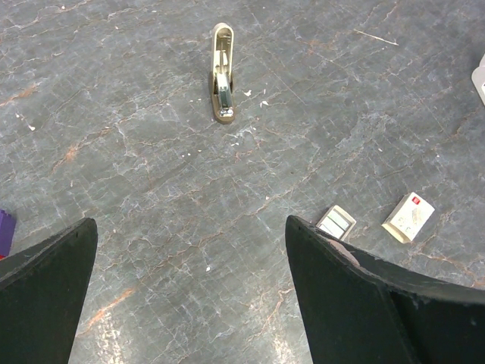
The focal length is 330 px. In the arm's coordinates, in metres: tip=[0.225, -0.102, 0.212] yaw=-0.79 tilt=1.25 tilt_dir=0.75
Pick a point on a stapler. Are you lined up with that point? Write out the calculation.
Stapler: pixel (221, 72)
Spot straight below the gripper: (176, 271)
Error right in the image ≈ 0.052 m
Error up in the image ≈ 0.231 m
Image right, in the arm's axes = (cos(yaw), sin(yaw)) = (cos(-0.79), sin(-0.79)) = (0.704, -0.710)
Image up, in the arm's axes = (-sin(yaw), cos(yaw)) = (0.710, 0.704)
Move = error right × image right + error up × image up = 0.052 × (0.704, -0.710) + 0.231 × (0.710, 0.704) = (0.201, 0.126) m
New position = tip + move = (0.225, -0.102) + (0.201, 0.126) = (0.426, 0.024) m
Distance to move = √(0.201² + 0.126²) = 0.237 m
Lined up (within 0.02 m)? 0.237 ≥ 0.02, so no
